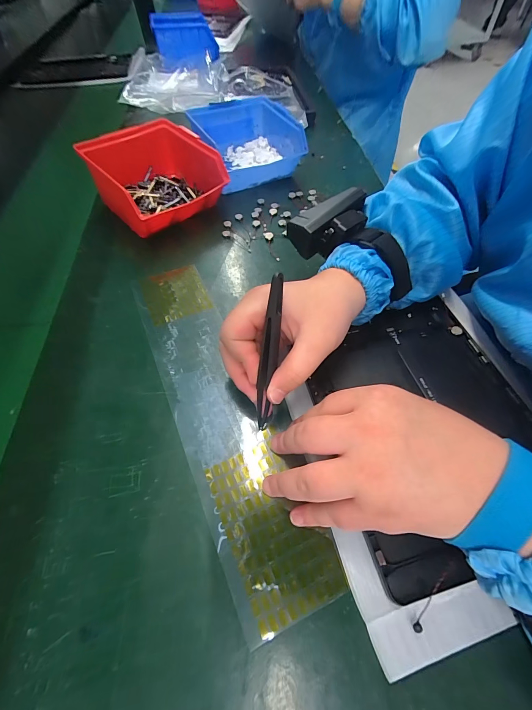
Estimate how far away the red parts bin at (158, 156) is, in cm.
37.0
